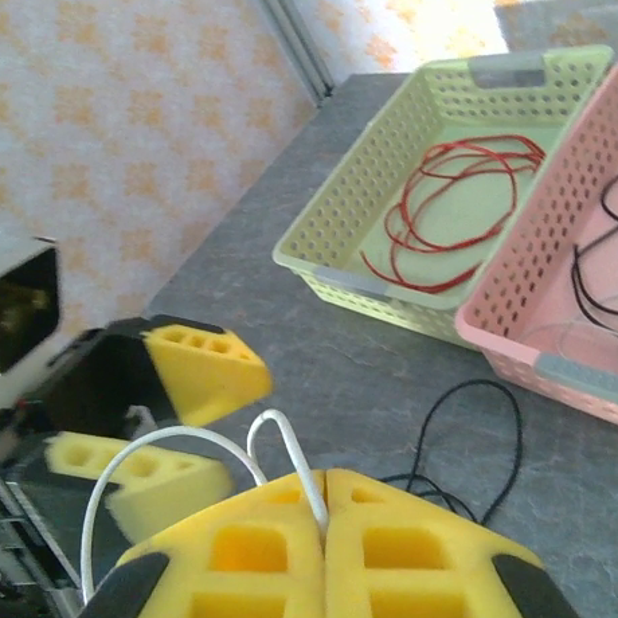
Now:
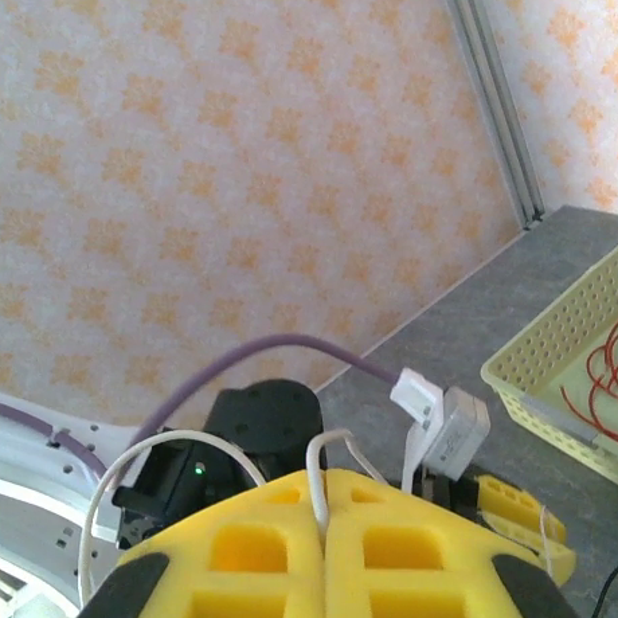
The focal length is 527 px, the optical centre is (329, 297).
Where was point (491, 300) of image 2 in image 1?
[290, 185]
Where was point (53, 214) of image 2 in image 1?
out of view
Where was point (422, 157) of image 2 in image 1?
[185, 40]
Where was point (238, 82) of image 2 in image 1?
out of view
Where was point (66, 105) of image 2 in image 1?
out of view
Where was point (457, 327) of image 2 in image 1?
[261, 221]
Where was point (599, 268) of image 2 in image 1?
[379, 121]
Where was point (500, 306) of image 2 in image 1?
[300, 190]
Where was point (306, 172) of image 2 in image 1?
[40, 73]
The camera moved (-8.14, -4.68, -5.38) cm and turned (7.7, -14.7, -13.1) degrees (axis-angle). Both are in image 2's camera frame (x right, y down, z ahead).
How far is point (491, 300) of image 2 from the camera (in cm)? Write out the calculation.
In image 1: (290, 185)
Lens distortion: small
Corrected for the turn = (290, 185) rotated by (-7.7, 14.7, 13.1) degrees = (443, 265)
Disparity in x = 443 - 491 = -48 px
Pixels from centre = 443 - 329 = 114 px
Depth = (focal length · move right - pixels from centre · move ahead) / disparity = (527 · (-8.14) - 114 · (-5.38)) / (-48) = (-4289.78 - (-613.32)) / (-48) = -3676.46 / (-48) = 76.6 cm
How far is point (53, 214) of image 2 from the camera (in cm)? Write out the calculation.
In image 1: out of view, so can't triangulate
Estimated depth ≈ 64.4 cm
